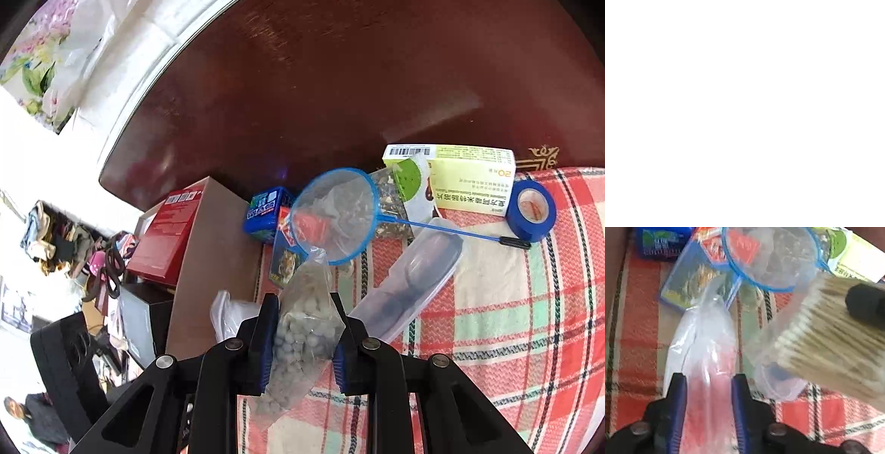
the point at column 863, row 427 camera distance = 26 cm.
the point at column 641, row 302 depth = 22 cm.
range to the point at column 873, row 272 = 27 cm.
lens-to-point at column 610, row 361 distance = 19 cm.
distance from camera to the point at column 629, row 381 = 19 cm.
